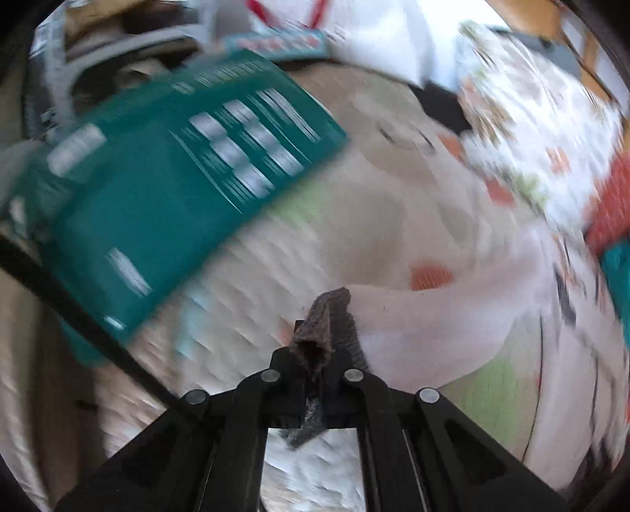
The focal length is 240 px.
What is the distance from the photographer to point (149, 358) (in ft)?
0.361

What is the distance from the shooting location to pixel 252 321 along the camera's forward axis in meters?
0.138

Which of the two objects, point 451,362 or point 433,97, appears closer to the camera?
point 451,362

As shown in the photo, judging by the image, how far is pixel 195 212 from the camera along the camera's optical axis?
13.9 cm

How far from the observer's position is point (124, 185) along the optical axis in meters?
0.115

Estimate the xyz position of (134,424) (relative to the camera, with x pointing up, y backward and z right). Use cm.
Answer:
(-9.2, -8.6, -10.2)

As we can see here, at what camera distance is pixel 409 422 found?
6.1 cm

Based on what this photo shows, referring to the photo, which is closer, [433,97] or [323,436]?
[323,436]

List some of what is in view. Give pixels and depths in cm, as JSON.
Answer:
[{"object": "quilted bedspread", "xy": [354, 197], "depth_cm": 21.0}, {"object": "teal box", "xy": [165, 205], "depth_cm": 12.9}]

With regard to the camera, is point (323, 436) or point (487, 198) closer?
point (323, 436)

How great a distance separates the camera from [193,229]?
0.450 feet

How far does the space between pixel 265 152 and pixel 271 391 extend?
16.5 cm

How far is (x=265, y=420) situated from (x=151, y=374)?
9.0cm

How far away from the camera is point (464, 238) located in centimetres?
21.9

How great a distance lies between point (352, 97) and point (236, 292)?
0.392 metres

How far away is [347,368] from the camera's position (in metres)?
0.084

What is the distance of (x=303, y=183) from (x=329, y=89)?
236 millimetres

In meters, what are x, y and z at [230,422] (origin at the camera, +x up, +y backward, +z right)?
(-0.043, -0.053, -0.022)
